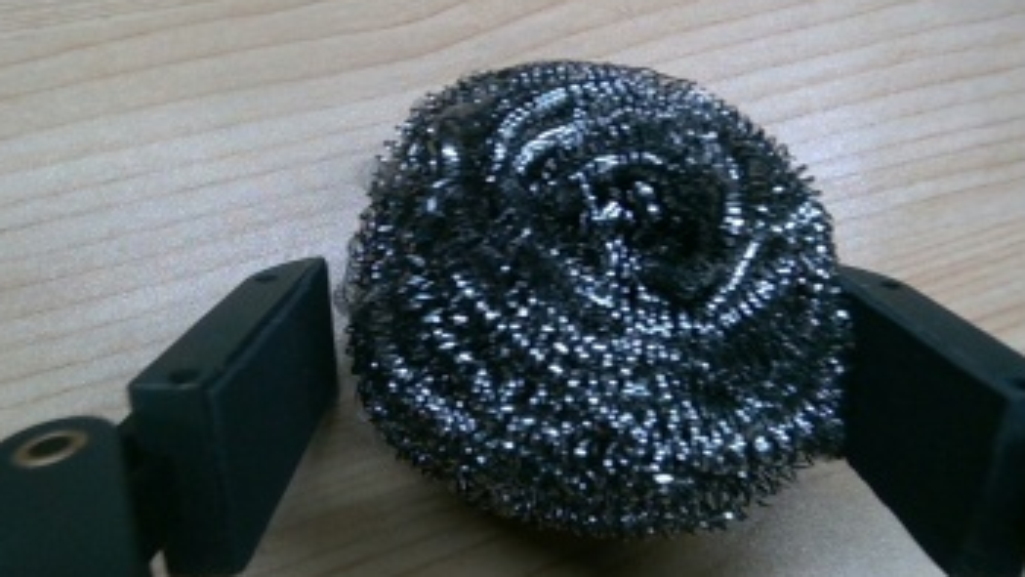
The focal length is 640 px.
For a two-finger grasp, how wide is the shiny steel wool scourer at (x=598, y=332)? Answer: 0.060 m
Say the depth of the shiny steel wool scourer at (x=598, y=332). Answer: 0.068 m
